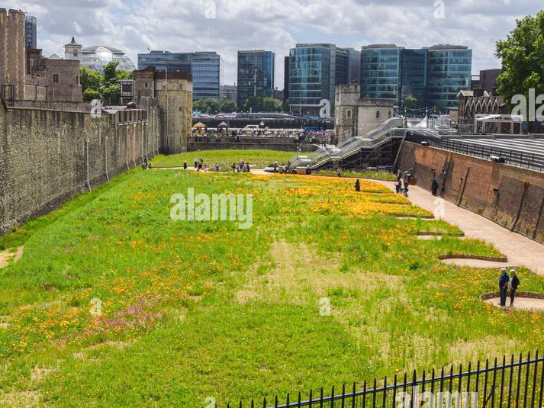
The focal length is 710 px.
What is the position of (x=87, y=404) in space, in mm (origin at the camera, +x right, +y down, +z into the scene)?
(-3563, 3876, 13368)

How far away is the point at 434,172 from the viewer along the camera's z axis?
181ft

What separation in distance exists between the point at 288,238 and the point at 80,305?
45.5 ft

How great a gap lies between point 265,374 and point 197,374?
1456mm

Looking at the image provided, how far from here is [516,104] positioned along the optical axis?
226ft

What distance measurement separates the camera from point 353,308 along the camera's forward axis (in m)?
21.4

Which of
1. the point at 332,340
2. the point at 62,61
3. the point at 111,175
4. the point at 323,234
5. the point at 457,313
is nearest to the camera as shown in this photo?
the point at 332,340

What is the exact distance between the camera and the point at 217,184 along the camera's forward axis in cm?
4979

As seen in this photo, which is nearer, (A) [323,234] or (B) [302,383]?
(B) [302,383]

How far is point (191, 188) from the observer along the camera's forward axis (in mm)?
46227

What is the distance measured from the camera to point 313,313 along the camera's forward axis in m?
20.5

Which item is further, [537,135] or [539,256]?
[537,135]

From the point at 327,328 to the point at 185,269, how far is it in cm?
774

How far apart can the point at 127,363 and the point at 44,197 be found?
2391 centimetres

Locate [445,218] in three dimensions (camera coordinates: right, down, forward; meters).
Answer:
(9.85, 0.87, 41.89)

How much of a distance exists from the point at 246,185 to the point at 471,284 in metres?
26.9

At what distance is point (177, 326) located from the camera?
1853cm

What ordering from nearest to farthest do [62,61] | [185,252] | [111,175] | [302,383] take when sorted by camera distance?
[302,383], [185,252], [111,175], [62,61]

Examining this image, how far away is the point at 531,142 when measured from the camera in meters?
53.4

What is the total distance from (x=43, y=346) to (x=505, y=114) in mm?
67361

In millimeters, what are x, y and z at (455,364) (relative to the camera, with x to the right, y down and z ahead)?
(4223, 3707, 16708)

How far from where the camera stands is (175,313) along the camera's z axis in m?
19.8
